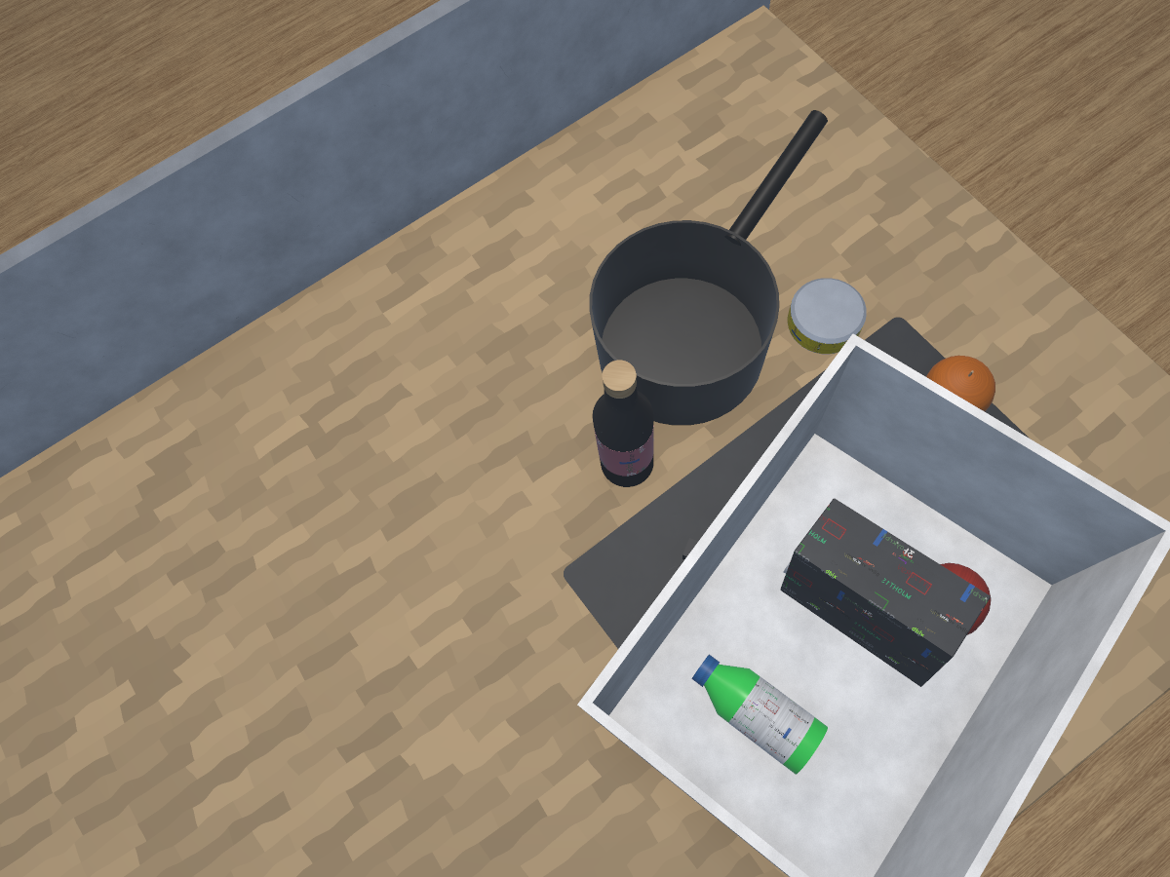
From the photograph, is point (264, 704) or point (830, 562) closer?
point (830, 562)

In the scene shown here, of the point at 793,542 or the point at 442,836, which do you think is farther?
the point at 793,542

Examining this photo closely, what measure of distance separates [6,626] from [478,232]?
0.706 m

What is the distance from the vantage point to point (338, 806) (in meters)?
0.882

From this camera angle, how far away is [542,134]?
1.145 meters

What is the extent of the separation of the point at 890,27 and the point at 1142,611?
168.3 cm

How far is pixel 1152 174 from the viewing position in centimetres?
190.2

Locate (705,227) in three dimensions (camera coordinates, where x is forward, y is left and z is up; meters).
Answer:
(0.963, -0.132, 0.232)

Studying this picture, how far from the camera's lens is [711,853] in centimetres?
84.2

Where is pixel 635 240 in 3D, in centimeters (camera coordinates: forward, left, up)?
(96.8, -5.5, 21.9)

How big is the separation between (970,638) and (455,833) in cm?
55.1

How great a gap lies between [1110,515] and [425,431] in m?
0.691

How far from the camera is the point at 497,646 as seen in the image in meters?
0.927

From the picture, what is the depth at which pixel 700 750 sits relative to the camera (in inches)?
34.29

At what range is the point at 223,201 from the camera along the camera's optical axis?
920mm

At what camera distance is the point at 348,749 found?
901mm

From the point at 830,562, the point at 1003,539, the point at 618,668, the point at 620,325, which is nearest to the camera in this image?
the point at 618,668
